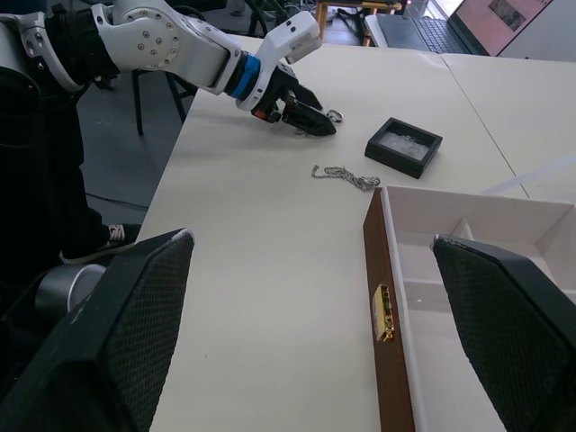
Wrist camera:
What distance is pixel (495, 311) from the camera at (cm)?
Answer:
7.5 cm.
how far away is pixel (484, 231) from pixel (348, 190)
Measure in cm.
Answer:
13.6 cm.
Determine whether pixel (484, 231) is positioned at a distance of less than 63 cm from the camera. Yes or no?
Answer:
Yes.
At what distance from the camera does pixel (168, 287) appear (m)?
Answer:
0.082 m.
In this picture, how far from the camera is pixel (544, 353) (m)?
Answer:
0.062 m.
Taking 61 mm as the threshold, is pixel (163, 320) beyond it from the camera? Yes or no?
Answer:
Yes.
